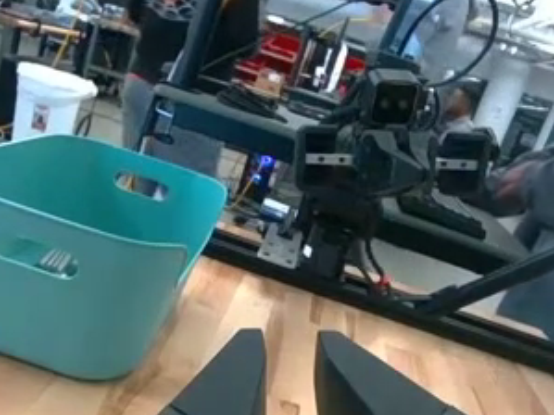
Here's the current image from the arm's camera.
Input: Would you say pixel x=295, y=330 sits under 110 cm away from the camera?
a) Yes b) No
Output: a) Yes
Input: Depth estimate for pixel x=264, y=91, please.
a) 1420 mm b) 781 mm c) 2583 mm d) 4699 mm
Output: a) 1420 mm
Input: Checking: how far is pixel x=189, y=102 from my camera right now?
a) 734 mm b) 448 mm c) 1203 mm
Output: c) 1203 mm
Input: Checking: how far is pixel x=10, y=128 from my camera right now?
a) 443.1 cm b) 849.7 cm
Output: a) 443.1 cm
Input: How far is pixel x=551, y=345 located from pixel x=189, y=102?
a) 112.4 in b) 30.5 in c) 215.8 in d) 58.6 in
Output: b) 30.5 in
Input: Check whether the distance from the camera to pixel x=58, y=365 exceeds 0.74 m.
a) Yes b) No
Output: b) No
